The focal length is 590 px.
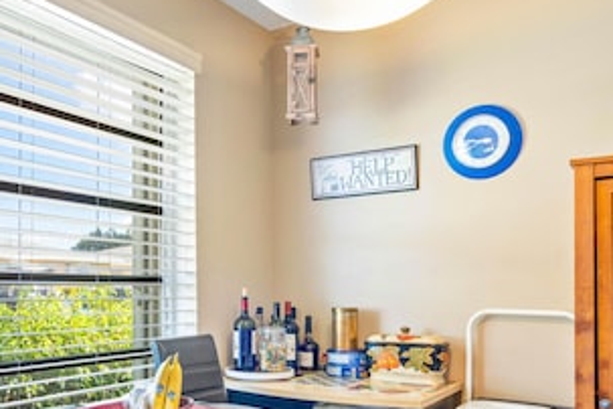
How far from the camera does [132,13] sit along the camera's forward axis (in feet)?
8.41

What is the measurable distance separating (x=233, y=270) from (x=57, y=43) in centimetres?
136

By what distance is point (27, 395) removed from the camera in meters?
1.95

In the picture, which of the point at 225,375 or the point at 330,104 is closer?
the point at 225,375

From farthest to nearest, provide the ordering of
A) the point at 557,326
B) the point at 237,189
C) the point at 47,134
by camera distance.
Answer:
the point at 237,189 → the point at 557,326 → the point at 47,134

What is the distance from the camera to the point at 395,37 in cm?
318

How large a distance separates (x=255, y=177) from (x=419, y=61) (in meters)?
0.99

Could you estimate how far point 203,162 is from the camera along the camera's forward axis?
2.92 m

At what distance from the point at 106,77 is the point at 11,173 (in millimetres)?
651

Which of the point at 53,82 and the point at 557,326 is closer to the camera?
the point at 53,82

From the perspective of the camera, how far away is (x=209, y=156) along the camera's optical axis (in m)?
2.96

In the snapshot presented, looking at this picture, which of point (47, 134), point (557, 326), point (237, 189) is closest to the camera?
point (47, 134)

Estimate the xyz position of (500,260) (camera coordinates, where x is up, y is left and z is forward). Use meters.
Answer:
(-0.27, -0.86, 2.81)

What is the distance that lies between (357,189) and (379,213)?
0.17 metres

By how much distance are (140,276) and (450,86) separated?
170cm

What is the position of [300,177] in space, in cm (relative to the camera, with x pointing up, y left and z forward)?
(14, 5, 335)

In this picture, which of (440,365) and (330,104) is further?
(330,104)

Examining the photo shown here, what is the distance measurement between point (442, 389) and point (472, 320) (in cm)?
38

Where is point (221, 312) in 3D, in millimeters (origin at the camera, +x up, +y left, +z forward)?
(-549, 435, 2919)

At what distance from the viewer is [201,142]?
2.92 metres

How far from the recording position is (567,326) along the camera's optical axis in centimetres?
264

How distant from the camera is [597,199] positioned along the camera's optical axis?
2056 mm

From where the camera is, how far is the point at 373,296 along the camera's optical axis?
3.08 metres
